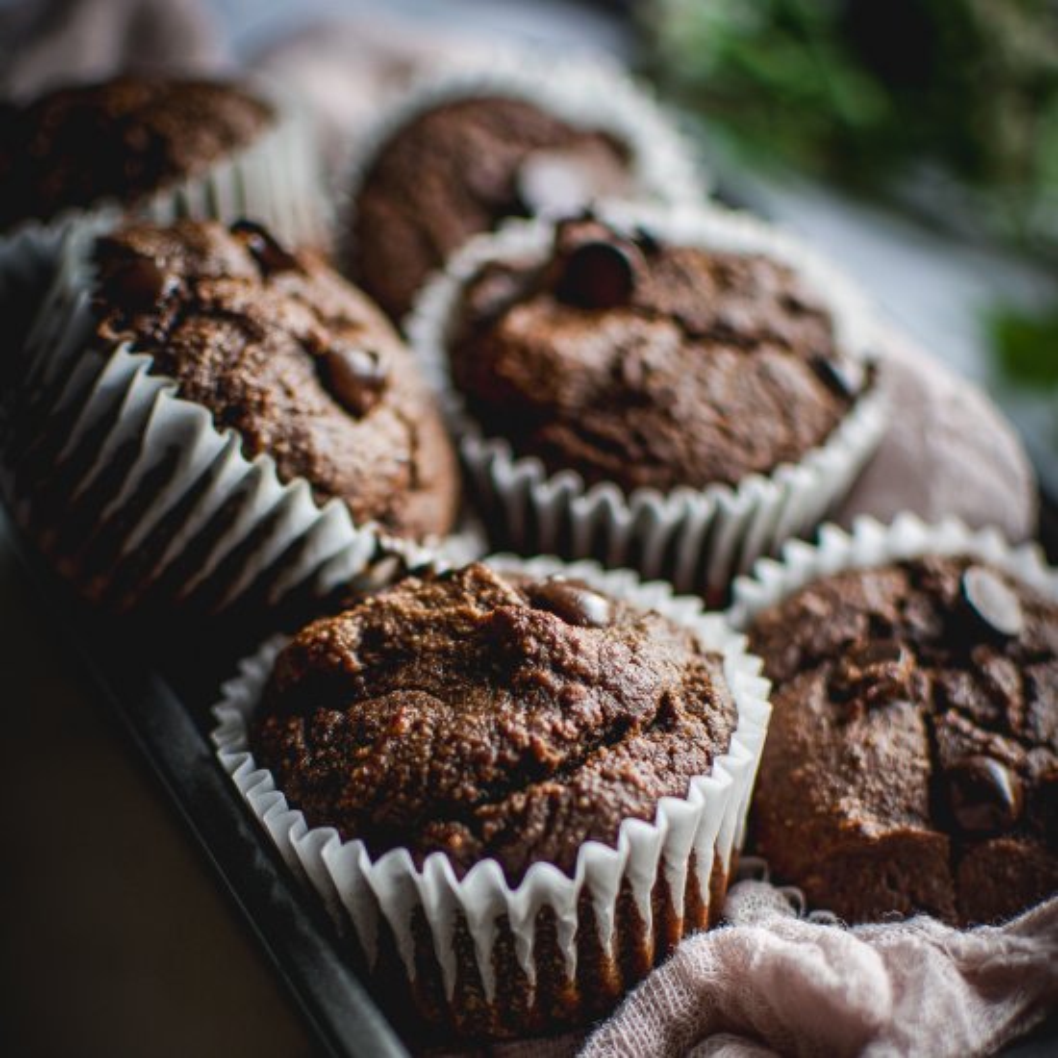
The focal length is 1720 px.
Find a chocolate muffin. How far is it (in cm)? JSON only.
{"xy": [506, 783], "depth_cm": 20.8}
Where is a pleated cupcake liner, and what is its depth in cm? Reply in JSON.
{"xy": [549, 910], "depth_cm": 20.3}
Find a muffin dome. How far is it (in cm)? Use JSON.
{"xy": [489, 718], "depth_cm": 21.1}
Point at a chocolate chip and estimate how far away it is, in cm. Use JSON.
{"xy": [572, 603], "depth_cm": 22.0}
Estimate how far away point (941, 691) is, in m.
0.24
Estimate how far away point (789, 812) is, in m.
0.23
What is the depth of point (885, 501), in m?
0.29
